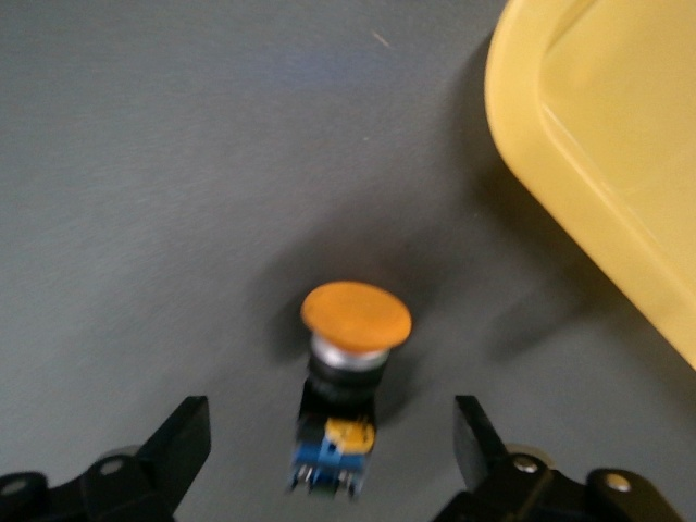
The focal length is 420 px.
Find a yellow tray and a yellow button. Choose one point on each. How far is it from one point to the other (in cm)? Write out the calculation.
Yellow tray: at (591, 81), depth ≈ 13.9 cm
Yellow button: at (356, 315), depth ≈ 14.6 cm
Offset across the image ≈ 11.2 cm
Depth offset = 14.6 - 13.9 = 0.7 cm
Straight-line distance = sqrt(offset across the image^2 + depth offset^2) = sqrt(11.2^2 + 0.7^2) = 11.2 cm
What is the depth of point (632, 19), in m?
0.134
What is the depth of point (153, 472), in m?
0.113
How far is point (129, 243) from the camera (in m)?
0.159
